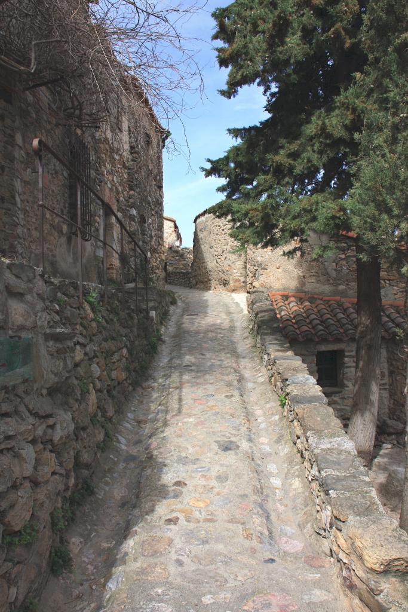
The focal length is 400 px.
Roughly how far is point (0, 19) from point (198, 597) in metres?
5.90

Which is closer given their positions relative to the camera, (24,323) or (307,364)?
(24,323)

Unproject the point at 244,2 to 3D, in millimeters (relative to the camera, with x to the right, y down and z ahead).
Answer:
(646, -4819, 6391)

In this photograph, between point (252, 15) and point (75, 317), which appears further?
point (252, 15)

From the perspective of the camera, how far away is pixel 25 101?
566 cm

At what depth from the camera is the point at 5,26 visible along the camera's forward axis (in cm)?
459

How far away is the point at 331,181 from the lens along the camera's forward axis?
6824mm

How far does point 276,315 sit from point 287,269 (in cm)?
314

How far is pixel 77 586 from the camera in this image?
9.14 feet

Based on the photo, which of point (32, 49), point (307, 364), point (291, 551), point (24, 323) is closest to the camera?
point (24, 323)

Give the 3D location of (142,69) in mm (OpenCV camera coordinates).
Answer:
(-729, -2808, 4766)

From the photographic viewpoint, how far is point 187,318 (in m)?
10.7

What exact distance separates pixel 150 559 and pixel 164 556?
0.11m

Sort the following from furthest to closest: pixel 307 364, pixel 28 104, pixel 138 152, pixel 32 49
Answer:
1. pixel 138 152
2. pixel 307 364
3. pixel 28 104
4. pixel 32 49

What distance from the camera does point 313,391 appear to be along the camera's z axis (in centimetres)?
488

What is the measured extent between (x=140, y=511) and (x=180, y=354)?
4.25 metres

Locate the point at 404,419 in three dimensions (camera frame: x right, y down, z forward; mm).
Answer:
(4017, 2273, 8070)

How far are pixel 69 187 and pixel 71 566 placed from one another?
605cm

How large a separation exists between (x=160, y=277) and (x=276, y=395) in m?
8.85

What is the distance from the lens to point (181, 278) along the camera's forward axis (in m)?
21.7

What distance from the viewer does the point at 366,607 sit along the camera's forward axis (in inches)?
103

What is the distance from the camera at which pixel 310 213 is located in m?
5.82

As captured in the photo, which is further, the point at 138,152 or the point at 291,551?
the point at 138,152
